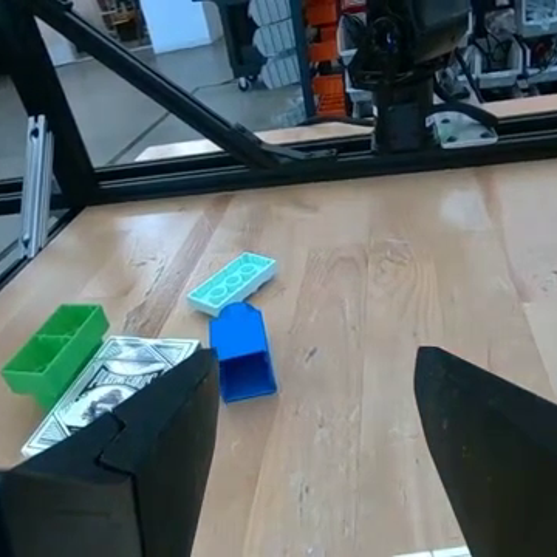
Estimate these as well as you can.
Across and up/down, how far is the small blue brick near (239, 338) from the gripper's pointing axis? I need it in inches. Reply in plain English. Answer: The in-plane displacement from the gripper axis to the small blue brick near (239, 338) amounts to 1.0 inches to the left and 2.8 inches down.
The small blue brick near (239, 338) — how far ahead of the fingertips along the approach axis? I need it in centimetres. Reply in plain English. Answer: Moving straight along its axis, the tool tip reaches the level of the small blue brick near (239, 338) after 15.1 centimetres.
